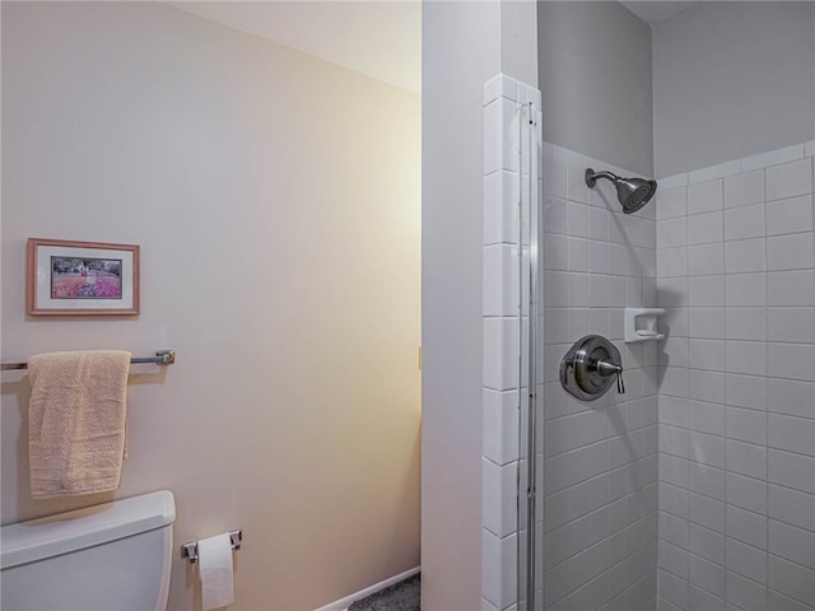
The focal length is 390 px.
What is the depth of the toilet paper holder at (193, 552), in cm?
124.5
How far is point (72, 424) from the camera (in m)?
1.04
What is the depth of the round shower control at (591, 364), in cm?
100.1
